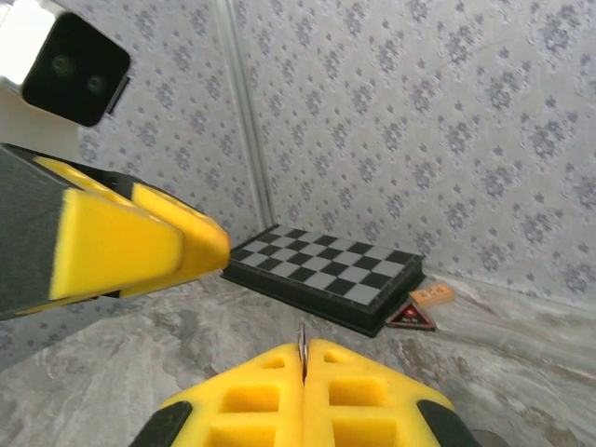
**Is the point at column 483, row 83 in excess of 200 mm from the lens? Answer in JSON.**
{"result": true}

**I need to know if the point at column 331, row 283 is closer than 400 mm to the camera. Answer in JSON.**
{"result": false}

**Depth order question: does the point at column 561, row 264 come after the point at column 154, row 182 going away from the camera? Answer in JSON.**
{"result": false}

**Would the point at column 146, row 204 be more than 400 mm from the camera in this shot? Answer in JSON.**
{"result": false}

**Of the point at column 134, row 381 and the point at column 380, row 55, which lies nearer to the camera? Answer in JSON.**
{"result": "point at column 134, row 381"}

